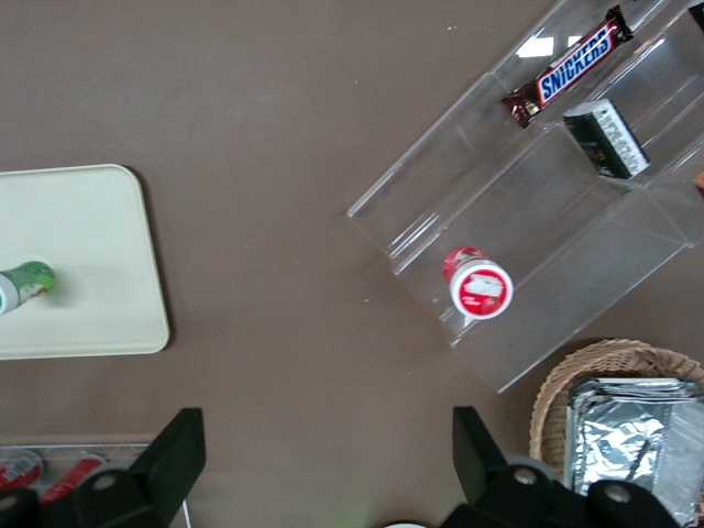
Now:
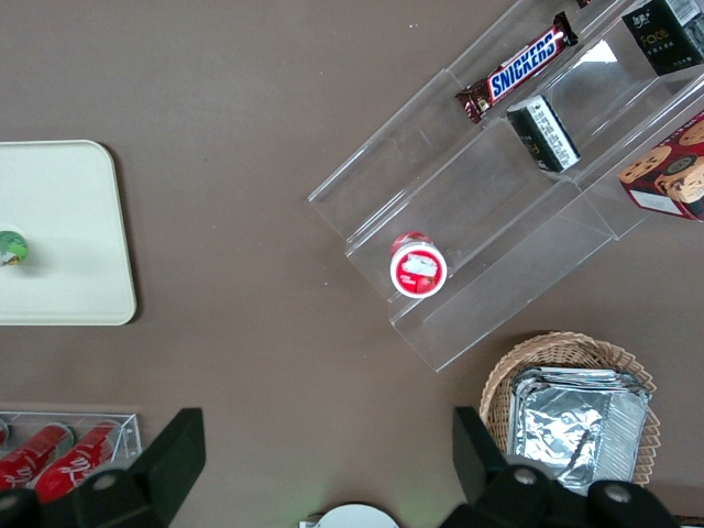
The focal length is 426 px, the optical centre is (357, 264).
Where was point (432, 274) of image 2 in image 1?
[497, 294]
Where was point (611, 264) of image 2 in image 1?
[664, 267]
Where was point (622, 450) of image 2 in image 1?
[687, 460]
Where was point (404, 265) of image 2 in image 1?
[467, 286]
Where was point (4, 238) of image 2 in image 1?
[31, 269]
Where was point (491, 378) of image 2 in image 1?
[543, 391]
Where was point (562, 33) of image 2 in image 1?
[616, 28]
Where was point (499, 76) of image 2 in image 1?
[550, 77]
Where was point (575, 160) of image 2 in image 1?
[645, 165]
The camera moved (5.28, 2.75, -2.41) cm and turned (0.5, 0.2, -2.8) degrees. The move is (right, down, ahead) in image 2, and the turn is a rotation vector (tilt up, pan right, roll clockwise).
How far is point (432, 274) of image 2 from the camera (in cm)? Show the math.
In image 1: (497, 294)
Lens distortion: small
Without the rotation = (497, 294) rotated by (-0.5, -0.2, 2.8) degrees = (494, 304)
Shift in x = 494 - 432 = 62 px
Pixels from centre = 494 - 357 = 137 px
Depth = (focal length × move right - pixels from centre × move ahead) / shift = (426 × 5.28 - 137 × (-2.41)) / 62 = (2249.28 - (-330.17)) / 62 = 2579.45 / 62 = 41.6 cm
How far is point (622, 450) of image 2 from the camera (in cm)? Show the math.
In image 1: (687, 460)
Lens distortion: small
Without the rotation = (687, 460) rotated by (-0.5, -0.2, 2.8) degrees = (676, 480)
Shift in x = 676 - 622 = 54 px
Pixels from centre = 676 - 357 = 319 px
Depth = (focal length × move right - pixels from centre × move ahead) / shift = (426 × 5.28 - 319 × (-2.41)) / 54 = (2249.28 - (-768.79)) / 54 = 3018.07 / 54 = 55.9 cm
